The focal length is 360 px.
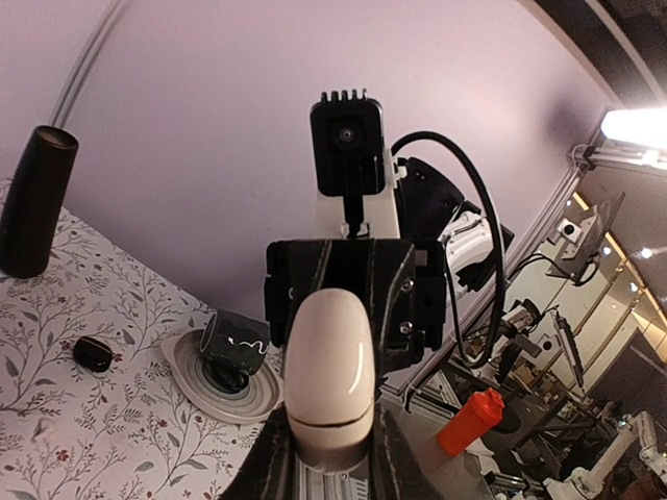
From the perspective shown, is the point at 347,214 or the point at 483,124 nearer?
the point at 347,214

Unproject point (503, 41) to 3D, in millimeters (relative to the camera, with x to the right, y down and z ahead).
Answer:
(365, -428, 603)

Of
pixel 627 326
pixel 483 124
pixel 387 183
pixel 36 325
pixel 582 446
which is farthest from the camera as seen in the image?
pixel 627 326

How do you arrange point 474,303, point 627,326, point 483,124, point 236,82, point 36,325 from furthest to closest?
point 627,326, point 474,303, point 483,124, point 236,82, point 36,325

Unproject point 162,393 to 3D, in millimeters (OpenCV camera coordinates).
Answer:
(-227, 200, 416)

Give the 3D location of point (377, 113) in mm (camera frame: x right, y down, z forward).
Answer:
(23, -63, 161)

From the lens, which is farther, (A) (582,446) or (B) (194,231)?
(A) (582,446)

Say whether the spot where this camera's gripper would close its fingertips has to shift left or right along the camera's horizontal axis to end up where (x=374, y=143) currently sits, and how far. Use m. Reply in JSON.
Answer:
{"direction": "right", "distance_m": 0.021}

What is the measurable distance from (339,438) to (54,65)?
78.4 cm

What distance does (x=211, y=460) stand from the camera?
1.210ft

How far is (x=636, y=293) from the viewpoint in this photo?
3604 millimetres

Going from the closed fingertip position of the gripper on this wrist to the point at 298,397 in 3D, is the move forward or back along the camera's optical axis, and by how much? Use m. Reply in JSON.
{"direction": "back", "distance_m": 0.021}

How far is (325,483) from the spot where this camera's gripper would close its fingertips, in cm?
45.4

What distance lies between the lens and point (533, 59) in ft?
2.015

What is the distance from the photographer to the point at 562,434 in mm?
2581

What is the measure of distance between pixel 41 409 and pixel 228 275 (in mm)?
473

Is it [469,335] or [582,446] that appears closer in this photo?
[469,335]

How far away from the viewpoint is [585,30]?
1.676 meters

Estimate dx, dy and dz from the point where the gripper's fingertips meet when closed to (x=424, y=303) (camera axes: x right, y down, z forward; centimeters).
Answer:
(5.2, -1.9, 9.9)

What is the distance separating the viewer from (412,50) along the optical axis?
1.996ft

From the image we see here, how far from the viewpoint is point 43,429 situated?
0.251m

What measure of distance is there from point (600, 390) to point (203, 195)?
12.034 ft

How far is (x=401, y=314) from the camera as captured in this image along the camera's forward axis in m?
0.166

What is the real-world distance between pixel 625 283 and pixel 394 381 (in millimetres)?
4657

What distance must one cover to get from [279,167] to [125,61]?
1.327ft

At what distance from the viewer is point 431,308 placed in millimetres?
190

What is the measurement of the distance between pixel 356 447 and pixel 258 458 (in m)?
0.022
